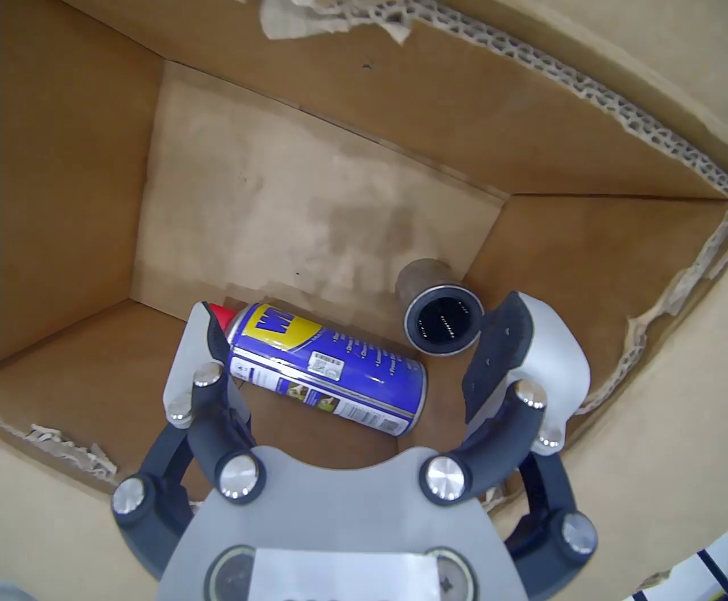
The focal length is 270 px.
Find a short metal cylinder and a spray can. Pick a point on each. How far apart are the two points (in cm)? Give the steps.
Short metal cylinder: pixel (443, 316), depth ≈ 19.1 cm
Spray can: pixel (334, 372), depth ≈ 21.0 cm
Difference across the image ≈ 9.0 cm
Depth difference = 21.0 − 19.1 = 1.9 cm
Distance = √(difference across the image² + depth difference²) = √(9.0² + 1.9²) = 9.2 cm
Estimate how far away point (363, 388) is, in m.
0.209
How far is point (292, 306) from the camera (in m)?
0.259
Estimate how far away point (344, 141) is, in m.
0.208
